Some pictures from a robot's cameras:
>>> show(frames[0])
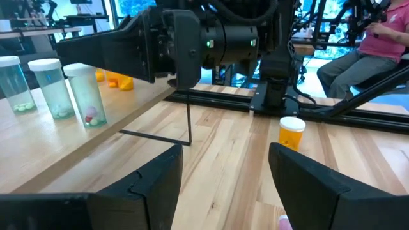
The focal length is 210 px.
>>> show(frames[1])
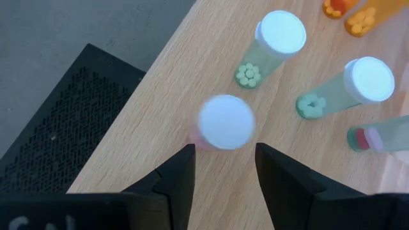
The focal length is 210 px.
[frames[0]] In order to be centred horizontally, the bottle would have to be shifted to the right.
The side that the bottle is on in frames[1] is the right.
